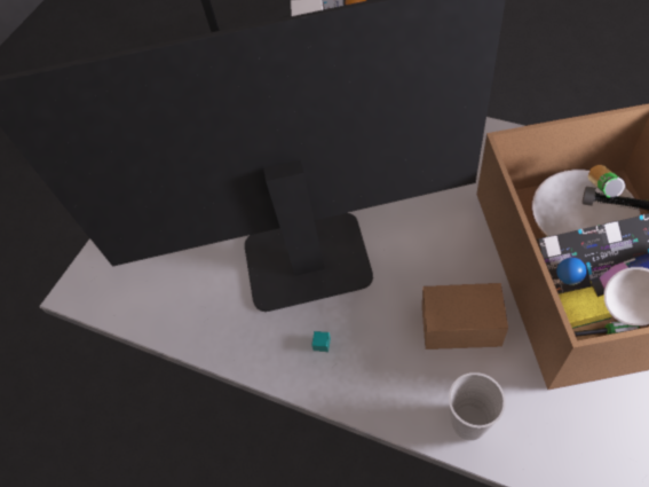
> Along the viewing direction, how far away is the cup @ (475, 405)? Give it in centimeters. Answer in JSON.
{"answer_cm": 90.8}
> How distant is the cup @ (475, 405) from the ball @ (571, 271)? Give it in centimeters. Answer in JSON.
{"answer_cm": 25.4}
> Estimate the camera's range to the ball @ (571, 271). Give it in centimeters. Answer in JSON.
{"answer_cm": 89.1}
